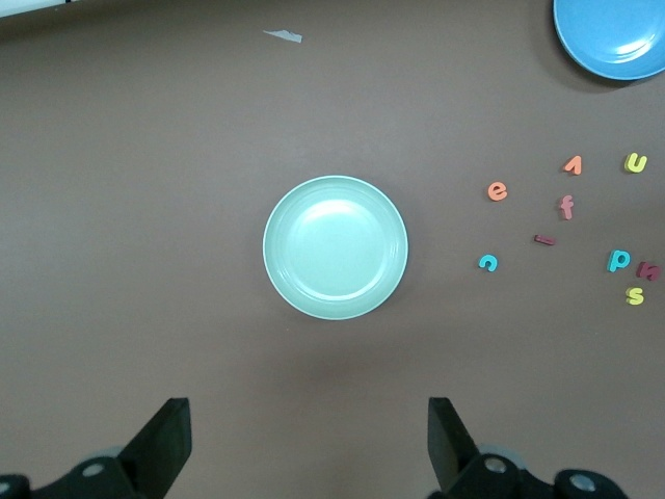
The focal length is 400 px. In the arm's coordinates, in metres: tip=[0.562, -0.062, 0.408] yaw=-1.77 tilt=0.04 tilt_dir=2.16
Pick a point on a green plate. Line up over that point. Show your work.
Green plate: at (336, 244)
Where the gripper would land: (337, 264)
Offset right in the picture ~ -0.001 m
Offset up in the picture ~ 0.028 m
Picture right, in the arm's axes = (cos(yaw), sin(yaw)) = (cos(-1.77), sin(-1.77)) = (-0.198, -0.980)
Picture up, in the arm's axes = (-sin(yaw), cos(yaw)) = (0.980, -0.198)
Move = offset right * picture right + offset up * picture up = -0.001 * (-0.198, -0.980) + 0.028 * (0.980, -0.198) = (0.028, -0.005) m
Target = tip + move = (0.562, -0.062) + (0.028, -0.005) = (0.590, -0.067) m
Distance to move = sqrt(0.028**2 + (-0.005)**2) = 0.028 m
Lined up before moving (within 0.02 m)? 0.028 >= 0.02, so no
